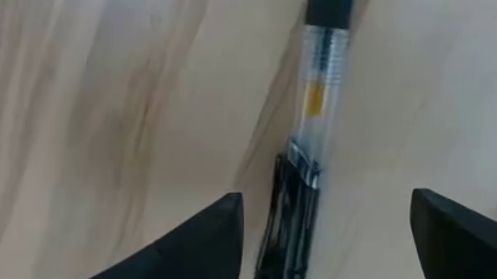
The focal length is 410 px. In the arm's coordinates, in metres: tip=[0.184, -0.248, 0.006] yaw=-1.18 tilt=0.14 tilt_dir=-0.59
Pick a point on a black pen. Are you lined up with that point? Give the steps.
Black pen: at (309, 134)
Spot straight below the gripper: (320, 197)
Offset right in the picture ~ -0.003 m
Offset up in the picture ~ 0.019 m
Picture right, in the arm's axes = (cos(yaw), sin(yaw)) = (cos(-1.18), sin(-1.18)) = (0.381, -0.925)
Picture up, in the arm's axes = (-sin(yaw), cos(yaw)) = (0.925, 0.381)
Move = offset right * picture right + offset up * picture up = -0.003 * (0.381, -0.925) + 0.019 * (0.925, 0.381) = (0.016, 0.010) m
New position = tip + move = (0.184, -0.248) + (0.016, 0.010) = (0.200, -0.238) m
Distance to move = sqrt(0.016**2 + 0.010**2) = 0.019 m
Lined up (within 0.02 m)? 0.019 < 0.02, so yes
